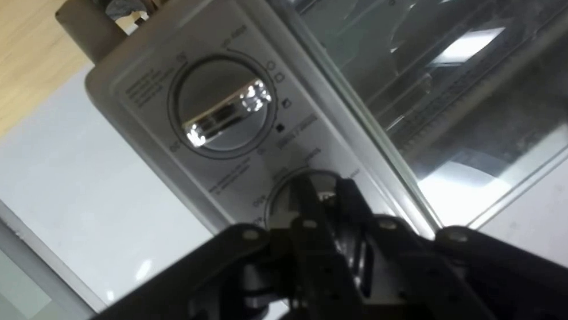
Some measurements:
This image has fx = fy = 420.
[request] Where along the depth axis is the spot at [252, 251], counting from the camera? In inches, please.
[reply] The spot at [252, 251] sits about 4.5 in away.
[request] How far does the spot at [252, 251] sit from the spot at [108, 212]? In inches, please.
[reply] My estimate is 23.2 in.
[request] What's the depth to the spot at [62, 172]? In inches, please.
[reply] Somewhere near 24.0 in.
[request] How long would a straight line from the spot at [238, 289] to the spot at [62, 172] be? In inches, please.
[reply] Roughly 23.1 in.
[request] When you look at this photo, can you tell me which of the two, the spot at [437, 54] or the spot at [83, 214], is positioned farther away from the camera that took it?
[reply] Probably the spot at [83, 214].
[request] distance camera the spot at [238, 289]
In inches, please.
[reply] It's about 4.7 in away.
[request] How much further from the camera does the spot at [108, 212] appear to be than the spot at [323, 149]? In inches, please.
[reply] Just about 18.2 in.
[request] how far is it the spot at [437, 54] to the spot at [323, 149]
In inches, please.
[reply] I get 2.7 in.
